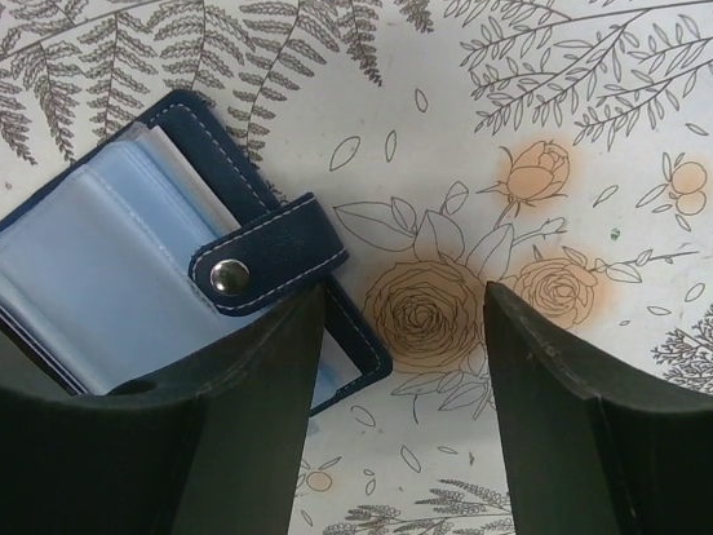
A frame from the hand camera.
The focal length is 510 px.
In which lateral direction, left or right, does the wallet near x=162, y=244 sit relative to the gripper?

left

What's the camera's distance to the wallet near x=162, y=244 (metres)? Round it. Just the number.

0.14

